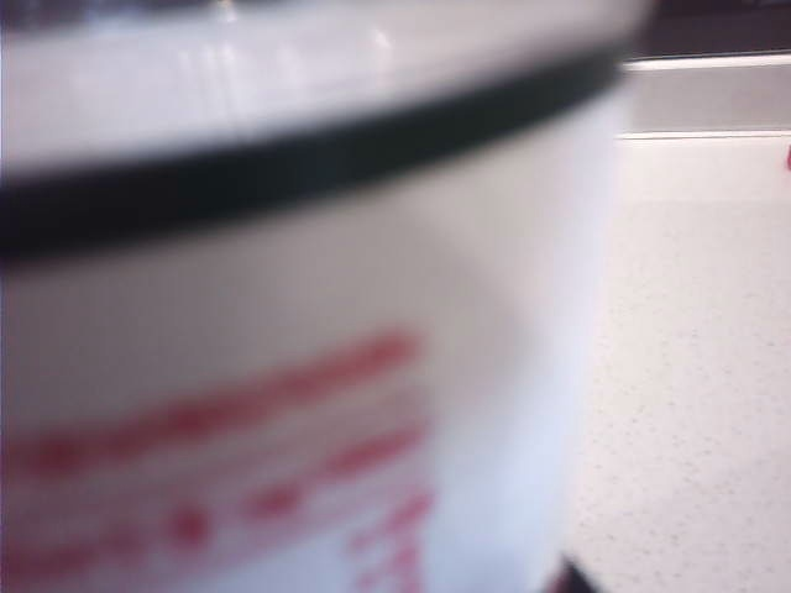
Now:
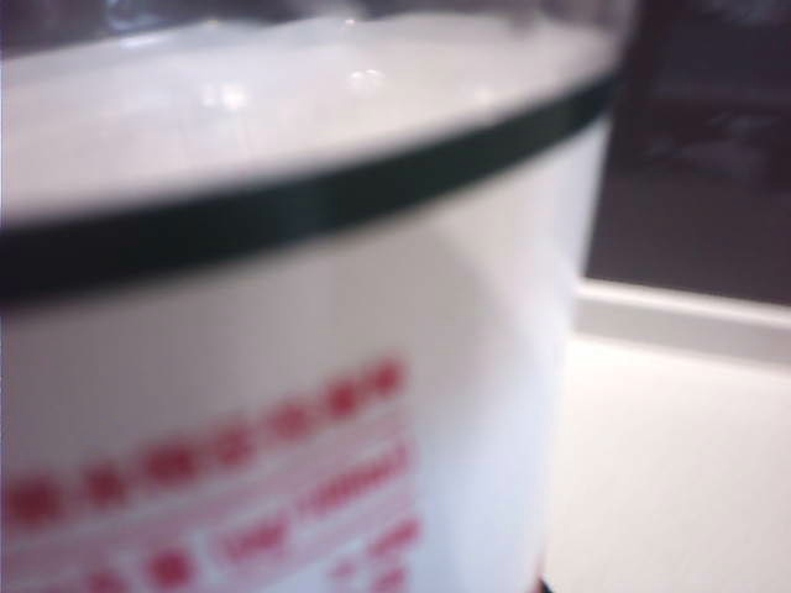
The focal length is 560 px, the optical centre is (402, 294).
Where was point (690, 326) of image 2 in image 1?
[659, 95]
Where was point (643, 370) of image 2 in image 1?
[610, 151]
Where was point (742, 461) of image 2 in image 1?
[711, 197]
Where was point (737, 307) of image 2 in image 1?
[712, 64]
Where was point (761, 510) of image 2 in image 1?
[728, 227]
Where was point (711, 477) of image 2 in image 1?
[670, 211]
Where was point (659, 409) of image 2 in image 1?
[621, 174]
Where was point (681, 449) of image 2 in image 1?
[639, 196]
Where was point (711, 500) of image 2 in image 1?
[666, 226]
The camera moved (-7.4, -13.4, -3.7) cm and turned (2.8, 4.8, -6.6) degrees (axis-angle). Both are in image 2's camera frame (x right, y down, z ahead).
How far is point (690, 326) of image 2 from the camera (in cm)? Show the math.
Same point in image 1: (659, 95)
Lens distortion: small
Corrected for the turn = (659, 95) rotated by (-2.8, -4.8, 6.6) degrees = (619, 158)
Parallax in y = 158 - 326 = -168 px
Pixels from centre = 158 - 294 = -136 px
Depth = (focal length * move down - pixels from centre * move ahead) / parallax = (560 * (-13.4) - (-136) * (-3.7)) / (-168) = (-7504 - 503.2) / (-168) = -8007.2 / (-168) = 47.7 cm
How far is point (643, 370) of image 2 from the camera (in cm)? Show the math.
Same point in image 1: (610, 151)
Lens distortion: small
Corrected for the turn = (610, 151) rotated by (-2.8, -4.8, 6.6) degrees = (569, 204)
Parallax in y = 204 - 370 = -166 px
Pixels from centre = 204 - 294 = -90 px
Depth = (focal length * move down - pixels from centre * move ahead) / parallax = (560 * (-13.4) - (-90) * (-3.7)) / (-166) = (-7504 - 333) / (-166) = -7837 / (-166) = 47.2 cm
